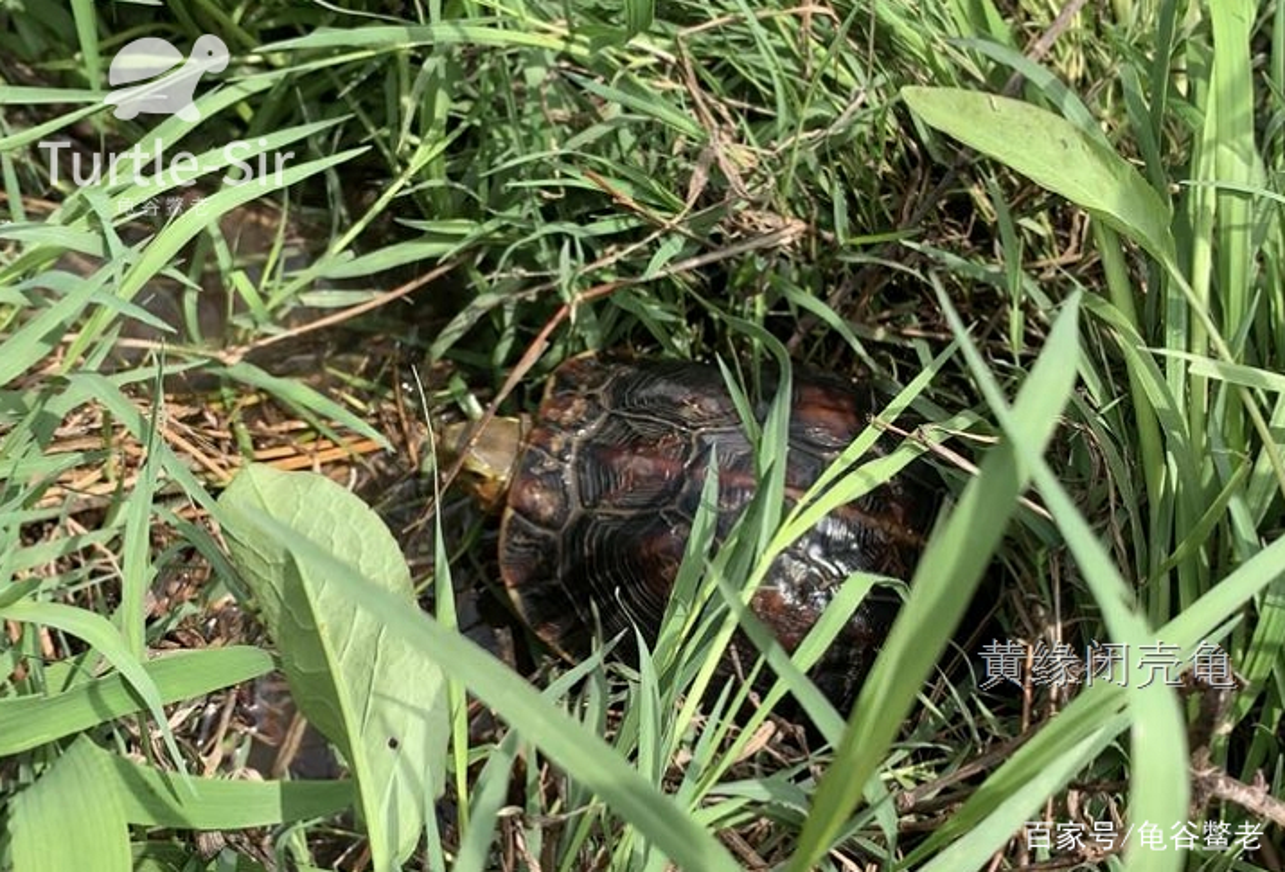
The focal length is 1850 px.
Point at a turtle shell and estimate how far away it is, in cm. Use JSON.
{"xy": [651, 497], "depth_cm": 64.1}
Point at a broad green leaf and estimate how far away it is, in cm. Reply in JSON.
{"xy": [1050, 157], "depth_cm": 53.6}
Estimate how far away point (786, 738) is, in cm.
62.3
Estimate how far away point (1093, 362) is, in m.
0.605
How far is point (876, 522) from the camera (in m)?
0.617
